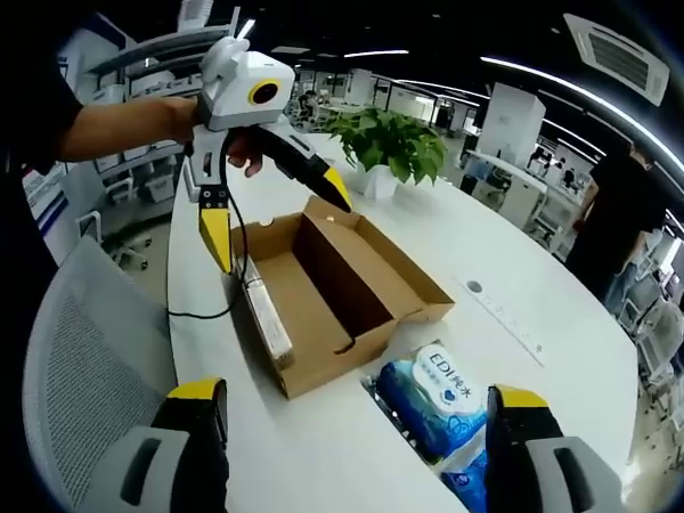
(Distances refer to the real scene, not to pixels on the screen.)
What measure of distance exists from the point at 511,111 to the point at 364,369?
19.339ft

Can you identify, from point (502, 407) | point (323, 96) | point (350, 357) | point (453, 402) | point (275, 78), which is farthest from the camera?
point (323, 96)

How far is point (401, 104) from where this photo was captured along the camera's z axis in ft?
18.81

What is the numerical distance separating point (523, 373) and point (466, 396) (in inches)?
8.39

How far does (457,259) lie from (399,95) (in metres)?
6.97

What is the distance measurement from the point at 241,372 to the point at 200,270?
0.813 ft

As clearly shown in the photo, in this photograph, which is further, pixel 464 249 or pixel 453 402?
pixel 464 249

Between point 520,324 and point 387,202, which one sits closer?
point 520,324

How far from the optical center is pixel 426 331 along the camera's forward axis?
0.38 meters

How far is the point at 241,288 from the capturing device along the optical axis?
0.41 meters

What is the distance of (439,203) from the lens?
2.819 ft

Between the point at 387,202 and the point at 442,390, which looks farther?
the point at 387,202

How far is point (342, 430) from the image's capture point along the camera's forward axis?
0.24 metres

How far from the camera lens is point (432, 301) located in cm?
40.8

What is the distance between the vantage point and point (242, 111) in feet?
0.54

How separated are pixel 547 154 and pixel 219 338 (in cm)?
687.2

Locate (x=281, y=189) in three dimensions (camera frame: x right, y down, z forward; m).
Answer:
(-0.205, -0.224, 0.769)

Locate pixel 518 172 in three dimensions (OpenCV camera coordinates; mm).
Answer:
(2490, -1271, 2636)

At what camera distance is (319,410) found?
0.858 ft

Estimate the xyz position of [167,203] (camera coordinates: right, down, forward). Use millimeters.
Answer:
(-1800, -577, 1958)

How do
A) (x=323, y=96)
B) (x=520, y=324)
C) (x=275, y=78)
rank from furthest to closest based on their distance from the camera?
(x=323, y=96) > (x=520, y=324) > (x=275, y=78)

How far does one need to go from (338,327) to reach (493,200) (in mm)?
4360

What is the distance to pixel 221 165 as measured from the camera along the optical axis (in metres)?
0.17
